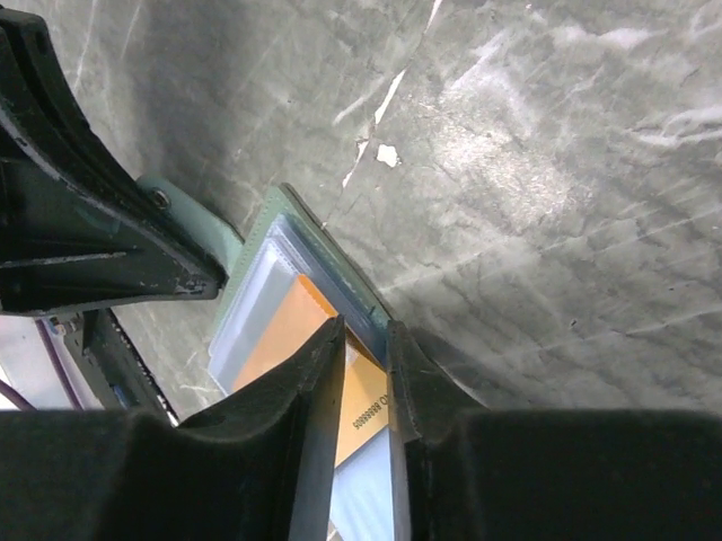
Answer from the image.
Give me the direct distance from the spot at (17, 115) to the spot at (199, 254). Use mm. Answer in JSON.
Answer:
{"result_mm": 80}
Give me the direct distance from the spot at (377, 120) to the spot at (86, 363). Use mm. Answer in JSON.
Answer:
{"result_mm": 389}
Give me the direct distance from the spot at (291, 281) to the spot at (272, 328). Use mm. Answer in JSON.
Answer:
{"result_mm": 24}
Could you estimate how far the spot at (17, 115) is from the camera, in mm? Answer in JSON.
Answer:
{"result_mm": 157}
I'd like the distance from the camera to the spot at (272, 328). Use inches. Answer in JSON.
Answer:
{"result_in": 7.5}
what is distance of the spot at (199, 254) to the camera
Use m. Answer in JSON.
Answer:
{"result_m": 0.213}
